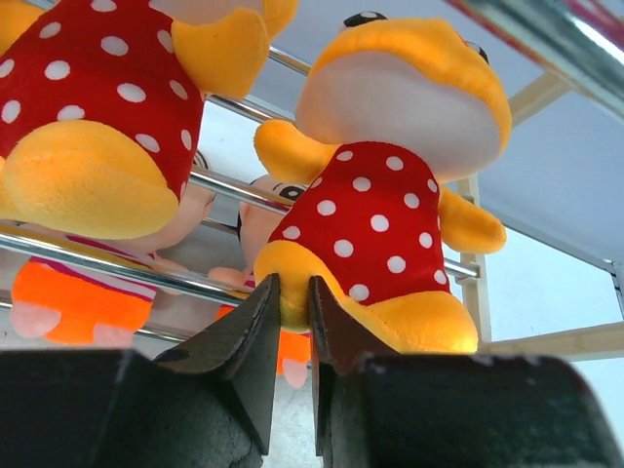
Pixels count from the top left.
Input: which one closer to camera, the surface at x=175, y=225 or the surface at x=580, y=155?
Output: the surface at x=175, y=225
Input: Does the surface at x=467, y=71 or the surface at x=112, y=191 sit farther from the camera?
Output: the surface at x=467, y=71
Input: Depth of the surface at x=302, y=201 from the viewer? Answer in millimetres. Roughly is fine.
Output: 180 mm
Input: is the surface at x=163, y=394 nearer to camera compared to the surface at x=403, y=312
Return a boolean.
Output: true
